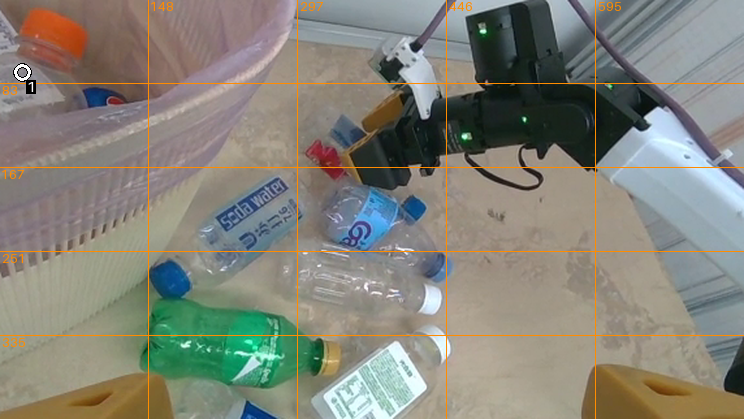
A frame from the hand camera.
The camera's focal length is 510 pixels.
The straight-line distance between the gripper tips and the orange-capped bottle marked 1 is 11.0 inches.
